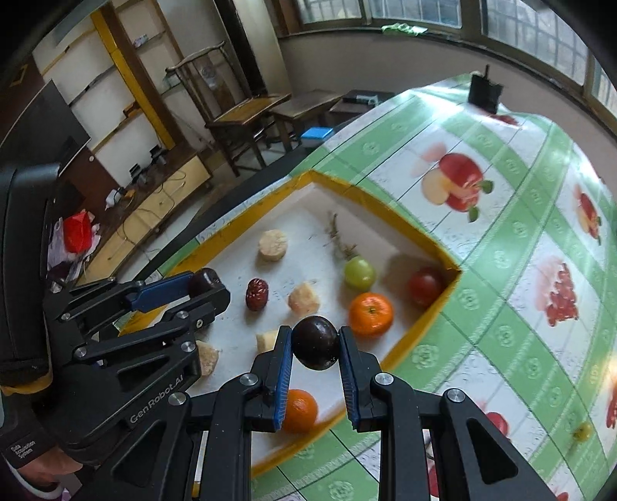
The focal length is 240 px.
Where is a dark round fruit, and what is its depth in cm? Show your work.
Position in the image: (316, 347)
Endpoints: (315, 315), (315, 370)
Span in the image = 370 - 315 = 55 px
Actual span: about 2.7 cm
Distance = focal length * actual span / span in the image = 240 * 2.7 / 55 = 11.8 cm
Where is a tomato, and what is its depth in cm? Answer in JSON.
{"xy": [427, 284], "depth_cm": 17.0}
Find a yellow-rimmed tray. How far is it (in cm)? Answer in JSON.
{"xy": [303, 205], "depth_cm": 25.3}
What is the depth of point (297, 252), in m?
0.232
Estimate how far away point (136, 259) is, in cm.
141.6
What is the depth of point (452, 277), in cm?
16.0
